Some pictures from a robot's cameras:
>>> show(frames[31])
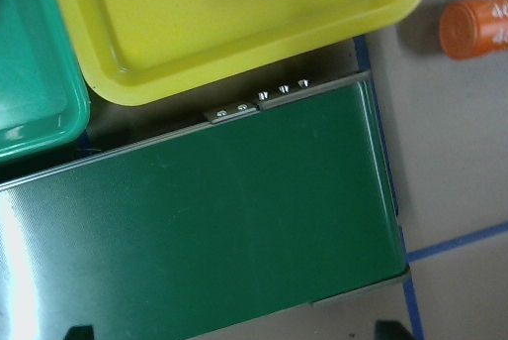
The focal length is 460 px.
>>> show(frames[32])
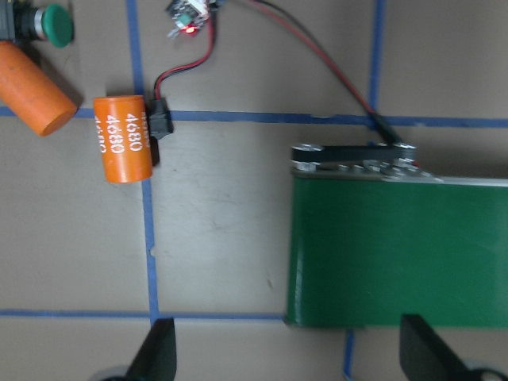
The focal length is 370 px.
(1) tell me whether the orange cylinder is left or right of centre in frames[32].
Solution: left
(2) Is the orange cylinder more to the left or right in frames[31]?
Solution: right
